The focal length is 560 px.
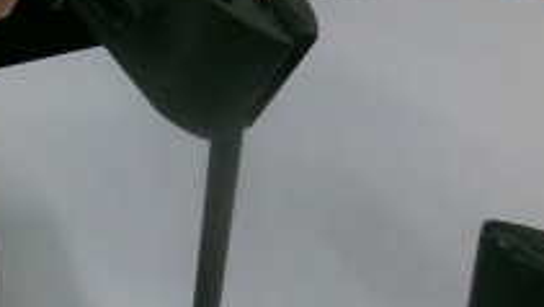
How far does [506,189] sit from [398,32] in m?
0.198

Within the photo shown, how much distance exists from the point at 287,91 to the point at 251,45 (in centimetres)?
30.4

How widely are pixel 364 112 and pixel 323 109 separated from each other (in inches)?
0.98

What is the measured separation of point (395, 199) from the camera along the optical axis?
29.1cm

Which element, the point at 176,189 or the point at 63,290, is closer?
the point at 63,290

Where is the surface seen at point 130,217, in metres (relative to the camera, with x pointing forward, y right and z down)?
(0.283, -0.074, 0.033)

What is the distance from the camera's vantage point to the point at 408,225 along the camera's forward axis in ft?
0.903

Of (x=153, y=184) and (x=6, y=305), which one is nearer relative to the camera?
(x=6, y=305)

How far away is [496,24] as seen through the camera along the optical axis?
1.513 feet

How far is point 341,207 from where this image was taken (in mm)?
287

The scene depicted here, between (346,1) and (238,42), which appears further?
(346,1)

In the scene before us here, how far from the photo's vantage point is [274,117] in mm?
361

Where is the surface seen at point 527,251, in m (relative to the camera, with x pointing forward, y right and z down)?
(0.089, 0.037, 0.015)

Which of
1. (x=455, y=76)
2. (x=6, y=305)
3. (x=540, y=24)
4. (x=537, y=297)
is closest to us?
(x=537, y=297)

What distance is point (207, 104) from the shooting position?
0.092 metres

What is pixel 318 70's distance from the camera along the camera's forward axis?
0.412 m

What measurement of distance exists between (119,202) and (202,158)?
0.056 metres

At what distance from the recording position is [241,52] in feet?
0.283

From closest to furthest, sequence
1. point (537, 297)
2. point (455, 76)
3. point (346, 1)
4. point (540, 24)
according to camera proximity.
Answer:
1. point (537, 297)
2. point (455, 76)
3. point (540, 24)
4. point (346, 1)

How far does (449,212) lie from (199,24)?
0.223 meters

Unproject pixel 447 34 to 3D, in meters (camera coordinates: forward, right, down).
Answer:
(0.452, 0.127, -0.086)

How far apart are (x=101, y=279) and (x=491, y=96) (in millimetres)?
261

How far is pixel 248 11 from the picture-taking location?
0.088 metres
